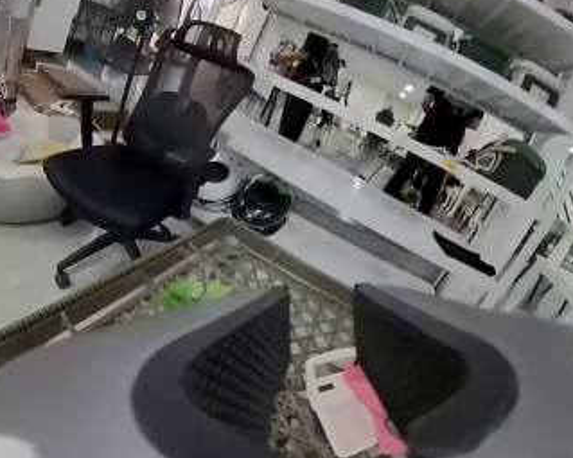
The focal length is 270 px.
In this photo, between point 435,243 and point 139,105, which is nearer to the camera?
point 139,105

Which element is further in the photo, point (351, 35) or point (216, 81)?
point (351, 35)

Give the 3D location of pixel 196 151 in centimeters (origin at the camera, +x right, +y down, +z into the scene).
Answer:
(-30.8, -25.0, 86.9)

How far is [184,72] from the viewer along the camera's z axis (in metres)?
1.04

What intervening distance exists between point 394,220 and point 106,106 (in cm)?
278.5

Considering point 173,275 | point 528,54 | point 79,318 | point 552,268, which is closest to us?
point 79,318

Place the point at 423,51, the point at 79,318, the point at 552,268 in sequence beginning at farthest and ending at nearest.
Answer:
the point at 552,268 > the point at 423,51 > the point at 79,318

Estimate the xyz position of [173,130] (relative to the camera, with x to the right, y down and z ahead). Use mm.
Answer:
(-514, -418, 1106)

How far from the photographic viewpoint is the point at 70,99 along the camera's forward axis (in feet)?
2.64

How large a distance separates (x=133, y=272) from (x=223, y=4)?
1346 millimetres

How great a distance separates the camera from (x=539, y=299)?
5.918 ft

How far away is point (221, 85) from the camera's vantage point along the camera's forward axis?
104.1 centimetres

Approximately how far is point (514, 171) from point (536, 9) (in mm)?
733

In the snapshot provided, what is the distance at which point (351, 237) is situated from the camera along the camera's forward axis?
74.66 inches

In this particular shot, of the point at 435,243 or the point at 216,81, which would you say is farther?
the point at 435,243

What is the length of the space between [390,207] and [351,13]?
41.50 inches

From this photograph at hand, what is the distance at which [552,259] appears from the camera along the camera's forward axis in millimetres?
1320

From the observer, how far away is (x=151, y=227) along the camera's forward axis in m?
0.91

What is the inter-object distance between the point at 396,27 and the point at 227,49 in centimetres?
74.7

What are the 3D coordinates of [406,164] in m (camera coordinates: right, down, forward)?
(0.995, -0.503, 2.050)

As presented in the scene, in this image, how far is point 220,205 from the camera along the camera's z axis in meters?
1.52

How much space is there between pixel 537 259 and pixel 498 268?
0.31m

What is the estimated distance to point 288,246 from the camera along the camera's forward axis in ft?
5.13
